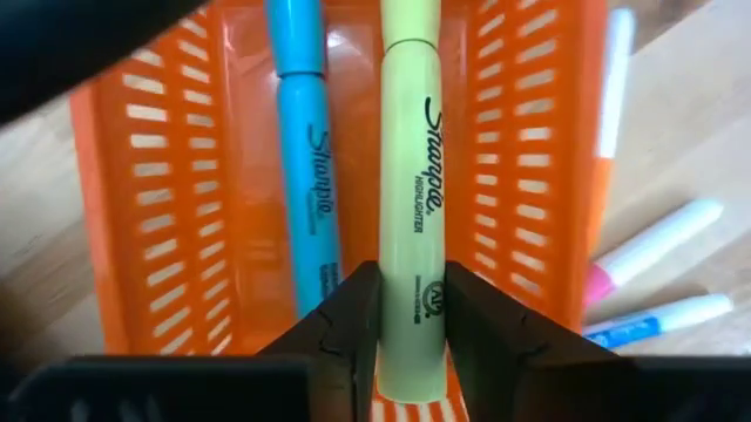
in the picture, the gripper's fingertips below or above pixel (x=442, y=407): above
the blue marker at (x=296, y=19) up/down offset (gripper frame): 7.2 cm up
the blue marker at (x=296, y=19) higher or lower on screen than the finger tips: higher
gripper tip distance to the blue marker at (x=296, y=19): 8.6 cm
